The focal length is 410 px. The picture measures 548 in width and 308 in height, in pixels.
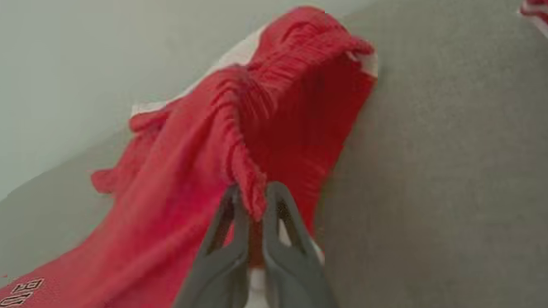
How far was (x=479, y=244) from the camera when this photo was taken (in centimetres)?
15.5

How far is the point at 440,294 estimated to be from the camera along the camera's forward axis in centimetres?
15.2

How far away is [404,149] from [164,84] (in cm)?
41.5

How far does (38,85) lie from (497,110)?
0.581 metres

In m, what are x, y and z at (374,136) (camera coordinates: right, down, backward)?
(0.054, -0.009, -0.219)

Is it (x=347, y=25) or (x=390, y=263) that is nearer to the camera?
(x=390, y=263)

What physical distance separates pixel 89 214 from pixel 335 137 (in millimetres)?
252

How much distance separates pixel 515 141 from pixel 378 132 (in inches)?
2.63

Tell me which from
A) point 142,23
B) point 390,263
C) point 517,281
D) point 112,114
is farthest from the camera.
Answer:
point 112,114

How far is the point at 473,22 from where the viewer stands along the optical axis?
0.229m

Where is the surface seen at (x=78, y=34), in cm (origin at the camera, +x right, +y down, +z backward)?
(-24.0, -14.6, -50.3)

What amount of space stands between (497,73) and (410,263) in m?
0.103

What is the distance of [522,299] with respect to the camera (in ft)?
0.446

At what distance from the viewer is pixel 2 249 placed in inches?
18.26

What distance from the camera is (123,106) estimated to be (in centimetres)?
58.1

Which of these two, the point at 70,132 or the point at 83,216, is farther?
the point at 70,132

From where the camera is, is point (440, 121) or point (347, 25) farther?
point (347, 25)

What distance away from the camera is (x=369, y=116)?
0.230 meters

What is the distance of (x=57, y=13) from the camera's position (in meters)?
0.485

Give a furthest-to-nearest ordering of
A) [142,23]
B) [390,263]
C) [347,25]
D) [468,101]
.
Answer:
[142,23], [347,25], [468,101], [390,263]

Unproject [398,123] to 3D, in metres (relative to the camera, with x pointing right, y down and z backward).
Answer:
(0.065, -0.016, -0.215)

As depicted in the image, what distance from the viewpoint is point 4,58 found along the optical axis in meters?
0.540

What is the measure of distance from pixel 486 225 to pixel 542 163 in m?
0.033
